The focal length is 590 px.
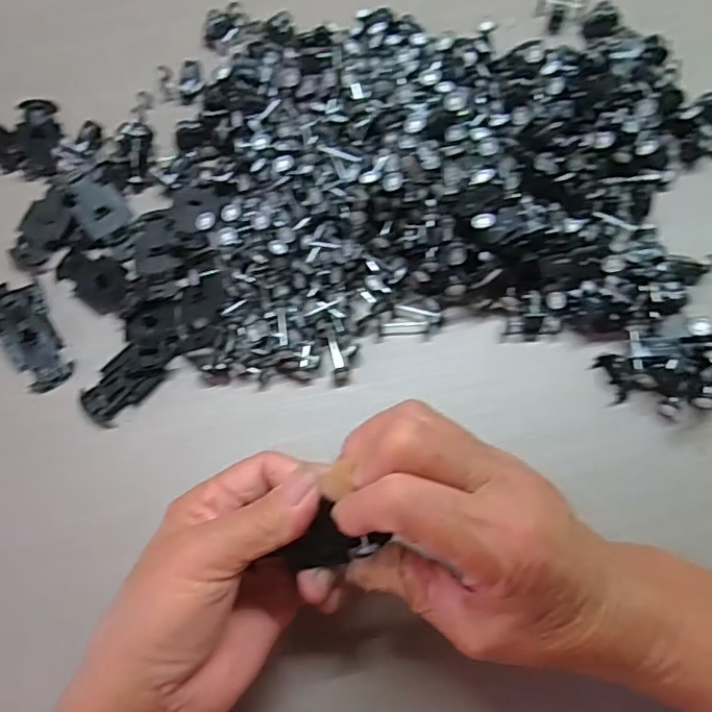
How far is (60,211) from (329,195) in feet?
0.549

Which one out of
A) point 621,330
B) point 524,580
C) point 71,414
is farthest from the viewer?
point 621,330

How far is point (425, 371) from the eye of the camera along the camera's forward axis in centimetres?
33.9

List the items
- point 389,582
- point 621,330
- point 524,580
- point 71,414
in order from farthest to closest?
point 621,330
point 71,414
point 389,582
point 524,580

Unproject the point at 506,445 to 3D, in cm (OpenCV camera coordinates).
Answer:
(8.1, 5.0, 33.0)

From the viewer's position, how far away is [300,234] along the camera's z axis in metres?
0.334

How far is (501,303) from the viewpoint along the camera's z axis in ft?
1.139

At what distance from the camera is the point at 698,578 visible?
0.779 feet

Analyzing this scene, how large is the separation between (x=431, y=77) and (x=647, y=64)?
159 millimetres

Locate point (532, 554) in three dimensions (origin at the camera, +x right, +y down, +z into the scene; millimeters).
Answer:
(56, 64, 191)

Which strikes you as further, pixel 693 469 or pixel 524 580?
pixel 693 469

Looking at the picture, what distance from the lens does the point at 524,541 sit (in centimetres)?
19.1

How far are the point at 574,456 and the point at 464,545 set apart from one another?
0.160 m

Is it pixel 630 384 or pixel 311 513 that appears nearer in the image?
pixel 311 513

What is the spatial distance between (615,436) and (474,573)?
0.555ft

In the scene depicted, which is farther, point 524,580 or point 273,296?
point 273,296

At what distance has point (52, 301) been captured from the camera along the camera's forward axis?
0.338m

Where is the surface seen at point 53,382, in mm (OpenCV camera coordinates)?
(-169, 15, 317)

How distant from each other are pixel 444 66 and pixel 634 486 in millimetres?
271

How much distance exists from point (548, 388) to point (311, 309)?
13.7 centimetres

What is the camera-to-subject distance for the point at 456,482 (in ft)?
0.653

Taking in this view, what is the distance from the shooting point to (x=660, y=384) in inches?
12.86

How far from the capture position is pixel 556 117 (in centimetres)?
37.7
